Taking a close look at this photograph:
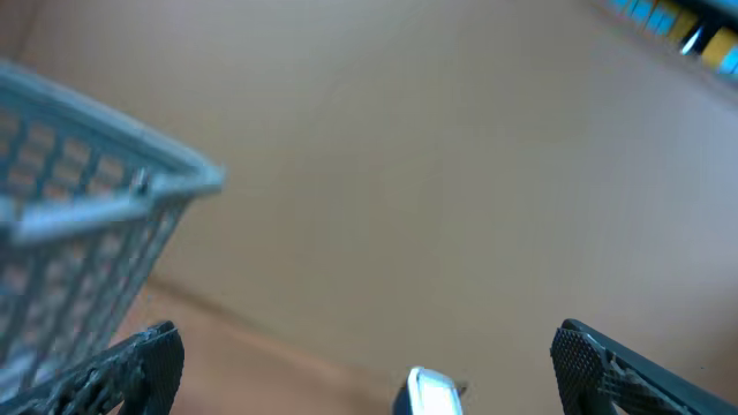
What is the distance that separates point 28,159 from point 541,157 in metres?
0.674

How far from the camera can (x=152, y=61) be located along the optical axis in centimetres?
57.2

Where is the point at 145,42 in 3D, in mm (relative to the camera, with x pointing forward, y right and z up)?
(566, -343, 255)

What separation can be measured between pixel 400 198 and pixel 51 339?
19.38 inches

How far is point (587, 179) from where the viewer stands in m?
0.644

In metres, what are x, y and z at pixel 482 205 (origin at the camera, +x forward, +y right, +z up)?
(0.643, 0.193, 0.005)

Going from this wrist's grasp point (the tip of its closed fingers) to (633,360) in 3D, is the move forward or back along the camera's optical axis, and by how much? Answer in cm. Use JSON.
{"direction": "back", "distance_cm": 2.5}

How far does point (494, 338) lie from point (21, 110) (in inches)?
28.20

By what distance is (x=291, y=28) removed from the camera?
1.893 ft

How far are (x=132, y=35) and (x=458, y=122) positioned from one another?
0.525 metres

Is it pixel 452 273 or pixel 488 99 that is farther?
pixel 452 273

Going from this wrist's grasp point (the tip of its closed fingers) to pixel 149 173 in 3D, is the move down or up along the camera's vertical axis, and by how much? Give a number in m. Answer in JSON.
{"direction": "up", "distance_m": 0.066}

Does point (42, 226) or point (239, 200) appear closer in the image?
point (42, 226)

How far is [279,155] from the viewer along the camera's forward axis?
61.2 centimetres

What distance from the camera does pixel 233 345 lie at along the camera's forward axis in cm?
62.7

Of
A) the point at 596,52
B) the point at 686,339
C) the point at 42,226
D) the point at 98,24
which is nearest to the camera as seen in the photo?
the point at 42,226

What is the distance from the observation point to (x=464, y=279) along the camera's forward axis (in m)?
0.663

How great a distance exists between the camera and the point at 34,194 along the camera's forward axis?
34.3 cm

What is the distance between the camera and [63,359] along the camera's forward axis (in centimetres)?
24.0

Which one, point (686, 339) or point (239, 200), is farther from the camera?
point (686, 339)

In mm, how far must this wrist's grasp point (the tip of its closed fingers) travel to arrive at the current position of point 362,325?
597

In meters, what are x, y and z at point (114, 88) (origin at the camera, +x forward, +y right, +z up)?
(0.577, -0.398, 0.188)

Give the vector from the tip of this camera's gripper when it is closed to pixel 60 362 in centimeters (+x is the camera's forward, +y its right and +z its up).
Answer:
(14.3, -19.8, -6.5)

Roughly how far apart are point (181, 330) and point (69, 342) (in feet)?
1.295

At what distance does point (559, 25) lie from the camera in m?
0.591

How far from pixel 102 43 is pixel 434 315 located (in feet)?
2.273

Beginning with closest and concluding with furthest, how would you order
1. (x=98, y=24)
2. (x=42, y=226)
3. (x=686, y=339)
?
(x=42, y=226), (x=98, y=24), (x=686, y=339)
